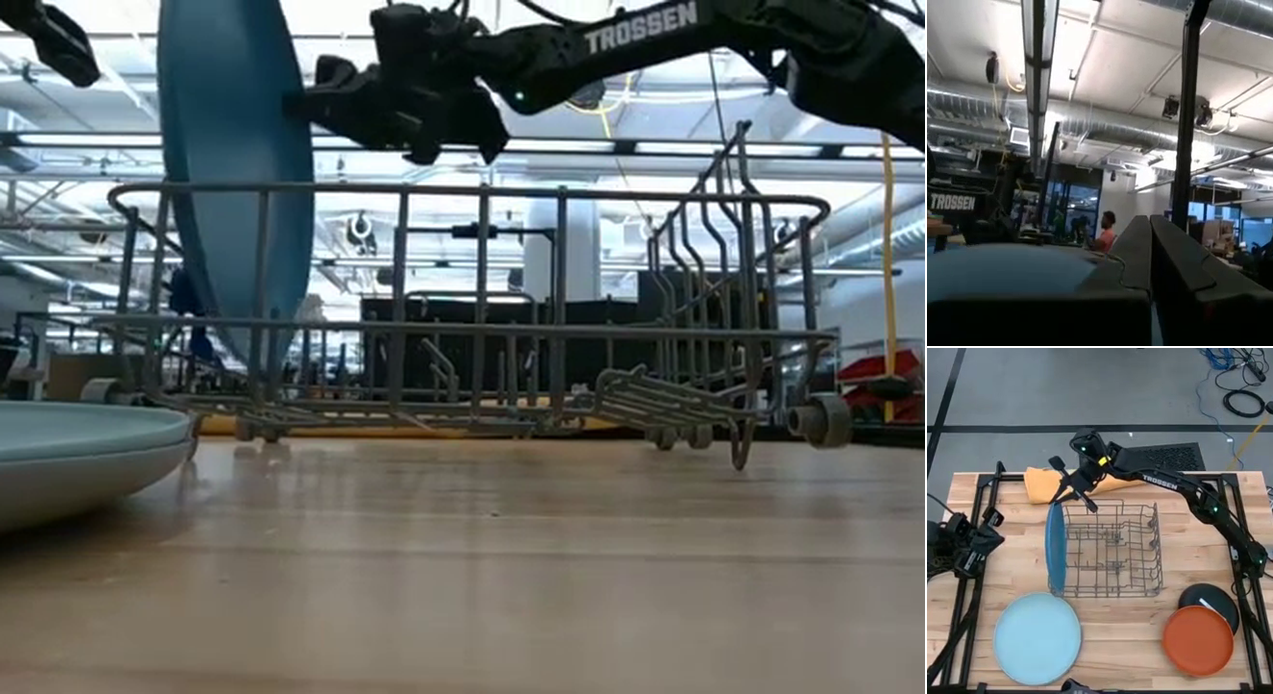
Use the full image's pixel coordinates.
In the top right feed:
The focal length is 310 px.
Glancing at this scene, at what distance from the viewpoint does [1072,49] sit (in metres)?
3.270

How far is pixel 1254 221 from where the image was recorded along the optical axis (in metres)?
4.844

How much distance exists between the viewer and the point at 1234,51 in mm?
2950

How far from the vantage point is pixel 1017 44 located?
3.261 meters

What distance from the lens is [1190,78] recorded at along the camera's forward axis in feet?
2.857

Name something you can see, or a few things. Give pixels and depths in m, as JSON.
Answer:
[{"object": "ceiling", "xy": [1130, 79], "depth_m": 3.596}]

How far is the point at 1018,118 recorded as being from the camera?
433.0 centimetres

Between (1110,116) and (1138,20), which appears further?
(1110,116)

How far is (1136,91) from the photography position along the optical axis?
149.90 inches

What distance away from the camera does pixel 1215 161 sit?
4.870 meters

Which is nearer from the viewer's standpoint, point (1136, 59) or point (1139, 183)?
point (1136, 59)

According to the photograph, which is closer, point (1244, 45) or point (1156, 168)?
point (1244, 45)

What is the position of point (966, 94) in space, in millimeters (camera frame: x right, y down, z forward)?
(-1645, -971, 3996)

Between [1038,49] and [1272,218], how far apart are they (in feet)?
14.726

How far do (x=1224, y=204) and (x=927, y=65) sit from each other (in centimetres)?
459.3

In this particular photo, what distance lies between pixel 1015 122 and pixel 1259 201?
13.152 ft

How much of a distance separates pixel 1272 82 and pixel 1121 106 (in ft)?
6.048

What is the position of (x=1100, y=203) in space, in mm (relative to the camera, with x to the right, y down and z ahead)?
(16, 487, 5002)
